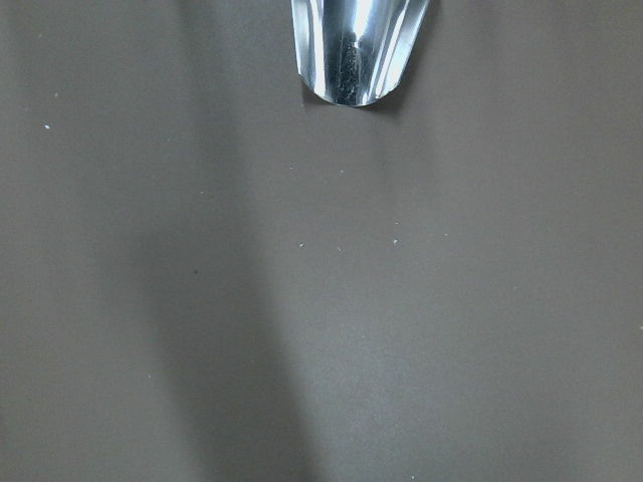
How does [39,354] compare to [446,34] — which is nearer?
[446,34]

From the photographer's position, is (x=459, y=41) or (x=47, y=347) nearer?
(x=459, y=41)

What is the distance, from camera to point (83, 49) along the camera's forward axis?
0.325 metres

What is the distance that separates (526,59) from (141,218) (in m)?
0.293

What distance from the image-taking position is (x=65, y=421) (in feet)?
1.140

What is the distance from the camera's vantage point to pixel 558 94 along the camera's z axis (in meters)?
0.322

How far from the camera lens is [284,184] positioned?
331 millimetres

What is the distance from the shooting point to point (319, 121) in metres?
0.326

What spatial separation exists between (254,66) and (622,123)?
0.850ft

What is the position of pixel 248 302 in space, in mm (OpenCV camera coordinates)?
(-54, 46, 338)

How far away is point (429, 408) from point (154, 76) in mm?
310

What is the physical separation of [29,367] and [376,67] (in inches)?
13.00

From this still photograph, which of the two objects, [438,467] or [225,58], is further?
[438,467]

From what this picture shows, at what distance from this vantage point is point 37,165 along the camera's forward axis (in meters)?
0.333

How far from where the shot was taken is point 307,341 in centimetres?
34.0

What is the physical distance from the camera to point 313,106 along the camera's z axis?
1.069 feet

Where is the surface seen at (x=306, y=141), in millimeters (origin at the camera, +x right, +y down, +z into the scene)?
(-11, -70, 328)

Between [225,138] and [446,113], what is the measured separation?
156mm

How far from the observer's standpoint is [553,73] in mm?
321

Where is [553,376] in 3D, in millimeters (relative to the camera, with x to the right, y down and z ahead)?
(168, 100, 339)
